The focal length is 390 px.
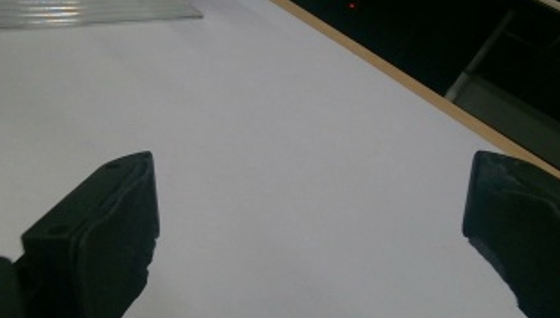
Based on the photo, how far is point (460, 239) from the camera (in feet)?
0.89

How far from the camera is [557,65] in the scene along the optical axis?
4.893 feet

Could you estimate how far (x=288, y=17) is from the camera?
1.613 feet

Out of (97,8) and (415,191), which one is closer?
(415,191)

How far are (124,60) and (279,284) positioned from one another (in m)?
0.21

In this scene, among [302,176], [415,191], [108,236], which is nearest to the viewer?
[108,236]

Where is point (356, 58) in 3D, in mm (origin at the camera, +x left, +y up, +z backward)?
(-90, 119, -459)

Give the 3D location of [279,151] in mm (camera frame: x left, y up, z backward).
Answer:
(1, 5, -277)

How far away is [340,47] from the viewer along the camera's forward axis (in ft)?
1.54

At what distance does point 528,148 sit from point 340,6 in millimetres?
1043

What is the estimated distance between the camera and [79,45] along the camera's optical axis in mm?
289

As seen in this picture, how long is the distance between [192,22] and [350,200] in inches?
9.64

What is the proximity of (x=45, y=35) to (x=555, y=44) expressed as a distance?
5.638 ft

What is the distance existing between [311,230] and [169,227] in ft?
0.27

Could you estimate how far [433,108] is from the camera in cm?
42.7

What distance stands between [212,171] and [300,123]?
10.2 centimetres

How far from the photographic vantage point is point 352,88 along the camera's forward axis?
15.55 inches

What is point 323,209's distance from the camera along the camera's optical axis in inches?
9.78

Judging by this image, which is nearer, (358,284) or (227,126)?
(358,284)

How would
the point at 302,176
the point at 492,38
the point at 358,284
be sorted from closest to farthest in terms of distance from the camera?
the point at 358,284, the point at 302,176, the point at 492,38

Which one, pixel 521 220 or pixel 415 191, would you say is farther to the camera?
pixel 415 191

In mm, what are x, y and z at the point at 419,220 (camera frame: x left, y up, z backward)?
(-96, -42, -273)

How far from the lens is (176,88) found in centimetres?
29.1
